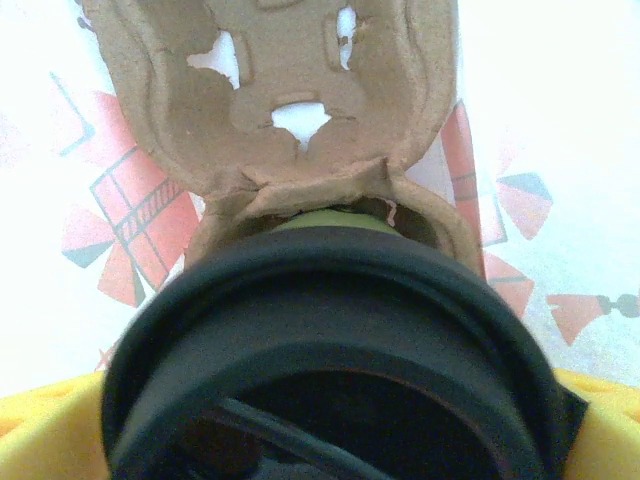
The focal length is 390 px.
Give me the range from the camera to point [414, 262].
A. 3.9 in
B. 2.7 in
B.

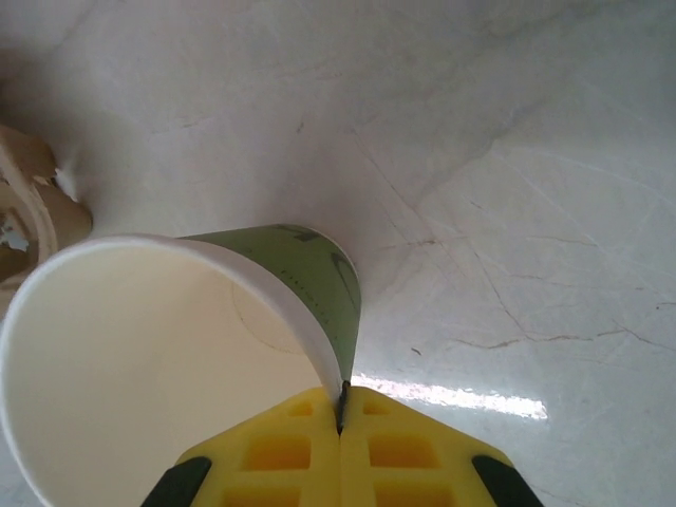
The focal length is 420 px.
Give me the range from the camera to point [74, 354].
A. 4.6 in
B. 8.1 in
A.

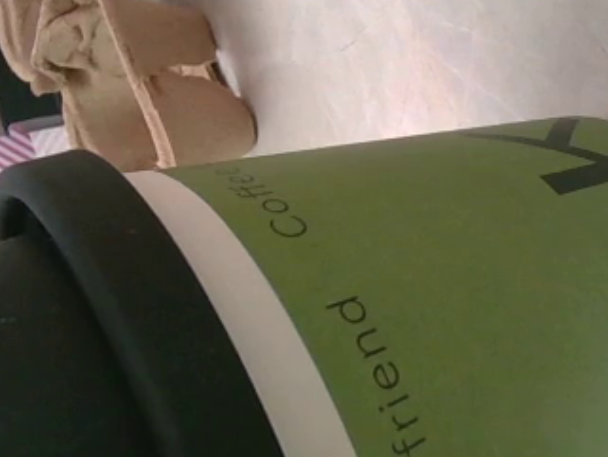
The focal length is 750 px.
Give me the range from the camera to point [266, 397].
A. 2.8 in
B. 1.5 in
A.

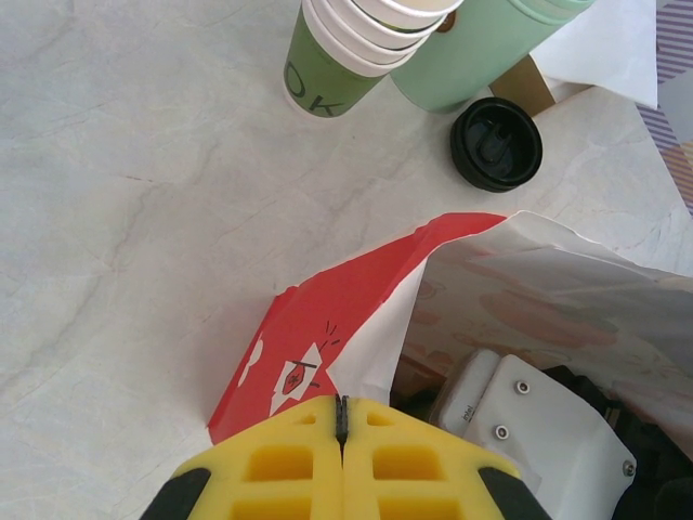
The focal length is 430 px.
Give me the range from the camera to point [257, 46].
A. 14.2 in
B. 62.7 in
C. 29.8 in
A.

